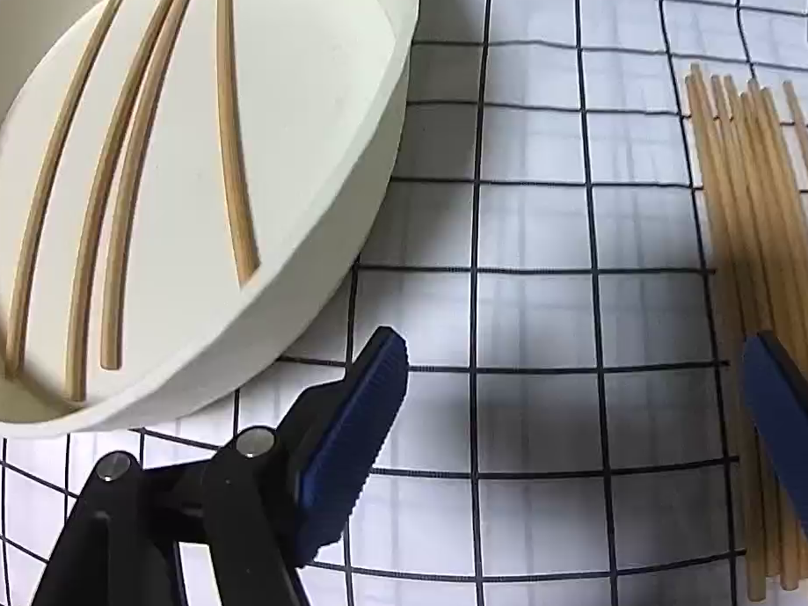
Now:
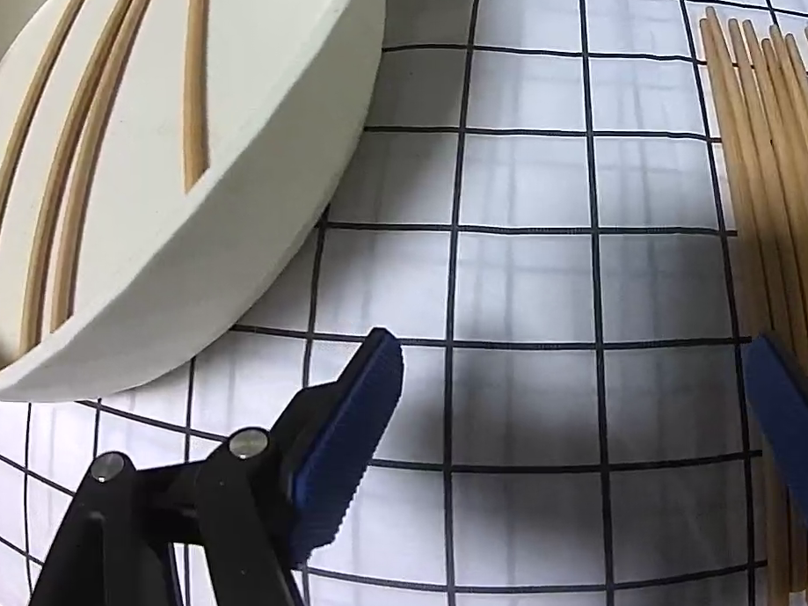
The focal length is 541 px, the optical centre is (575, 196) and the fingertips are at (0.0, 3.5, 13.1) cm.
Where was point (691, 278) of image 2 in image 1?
[676, 311]
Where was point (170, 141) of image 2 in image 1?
[210, 186]
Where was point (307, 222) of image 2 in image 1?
[346, 267]
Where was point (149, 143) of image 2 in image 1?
[189, 187]
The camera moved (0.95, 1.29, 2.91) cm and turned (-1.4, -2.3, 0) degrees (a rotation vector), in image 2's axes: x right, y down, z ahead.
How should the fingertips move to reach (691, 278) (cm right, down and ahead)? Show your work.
In image 1: (676, 311)
Lens distortion: too large to triangulate
Estimated depth ~ 18.1 cm
Right of the camera = (x - centre x) * depth / focal length = (691 - 575) * 18.1 / 541 = 3.9 cm
Down from the camera = (y - centre y) * depth / focal length = (278 - 196) * 18.1 / 541 = 2.7 cm
Offset = (right, down, depth) - fingertips = (3.9, 2.7, 18.1) - (0.0, 3.5, 13.1) = (3.9, -0.8, 5.0) cm
Between the fingers? no
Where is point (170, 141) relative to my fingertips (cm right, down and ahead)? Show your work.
In image 1: (210, 186)
Lens distortion: too large to triangulate
Estimated depth ~ 15.7 cm
Right of the camera ~ -14.9 cm
Down from the camera ~ -2.0 cm
Offset = (right, down, depth) - fingertips = (-14.9, -2.0, 15.7) - (0.0, 3.5, 13.1) = (-14.9, -5.5, 2.6) cm
Between the fingers? no
